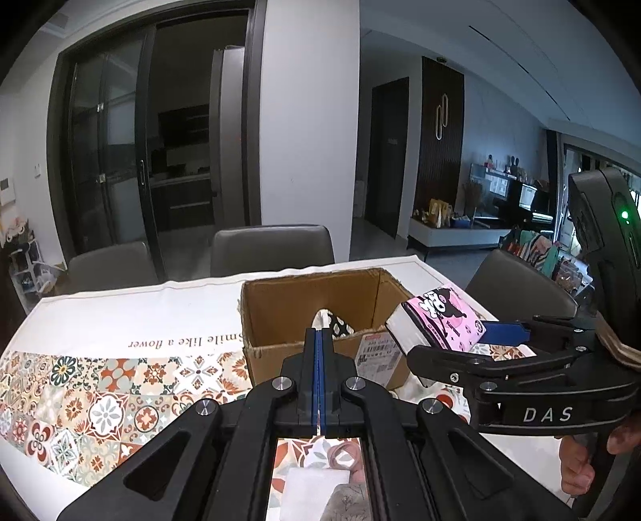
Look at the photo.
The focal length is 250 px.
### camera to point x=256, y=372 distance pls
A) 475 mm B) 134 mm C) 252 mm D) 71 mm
C

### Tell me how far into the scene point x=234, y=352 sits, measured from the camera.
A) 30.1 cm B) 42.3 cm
B

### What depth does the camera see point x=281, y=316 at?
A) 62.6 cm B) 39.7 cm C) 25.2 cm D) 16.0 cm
B

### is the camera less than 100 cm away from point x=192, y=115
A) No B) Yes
A

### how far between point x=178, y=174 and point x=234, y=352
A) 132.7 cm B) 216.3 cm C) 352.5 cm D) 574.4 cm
C

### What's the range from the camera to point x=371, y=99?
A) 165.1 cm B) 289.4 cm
B

